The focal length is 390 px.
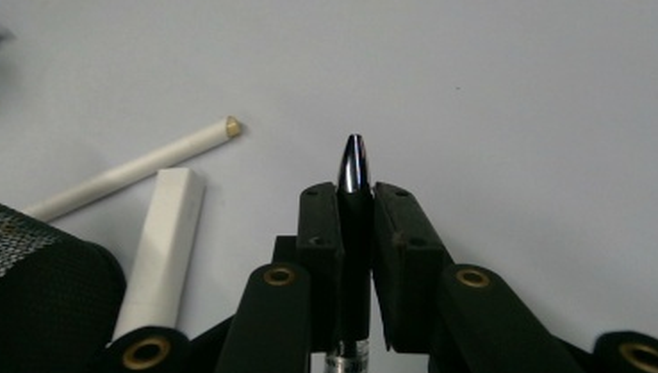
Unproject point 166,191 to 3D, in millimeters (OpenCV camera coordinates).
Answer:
(-82, 3, 193)

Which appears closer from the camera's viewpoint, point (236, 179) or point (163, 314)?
point (163, 314)

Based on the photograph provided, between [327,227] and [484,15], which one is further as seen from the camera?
[484,15]

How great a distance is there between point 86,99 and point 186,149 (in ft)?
0.351

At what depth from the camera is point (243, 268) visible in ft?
0.623

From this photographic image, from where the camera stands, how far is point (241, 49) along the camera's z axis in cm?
26.0

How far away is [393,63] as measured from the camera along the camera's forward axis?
0.233 meters

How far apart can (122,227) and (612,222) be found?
0.795 ft

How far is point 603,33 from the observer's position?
21.9 centimetres

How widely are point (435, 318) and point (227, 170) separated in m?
0.167

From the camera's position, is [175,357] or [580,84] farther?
[580,84]

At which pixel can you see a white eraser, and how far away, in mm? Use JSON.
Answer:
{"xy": [161, 247], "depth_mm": 178}

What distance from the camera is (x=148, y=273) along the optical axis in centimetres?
17.3

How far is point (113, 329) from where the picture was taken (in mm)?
184

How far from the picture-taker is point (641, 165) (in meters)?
0.183

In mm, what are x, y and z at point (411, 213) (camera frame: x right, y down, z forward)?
(18, 6, 87)

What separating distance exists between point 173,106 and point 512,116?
20.1 centimetres

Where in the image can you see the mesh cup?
(18, 288)

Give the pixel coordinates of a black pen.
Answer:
[353, 161]

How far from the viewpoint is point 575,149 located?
0.627ft

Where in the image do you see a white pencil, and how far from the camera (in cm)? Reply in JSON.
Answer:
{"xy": [132, 168], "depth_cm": 21.5}
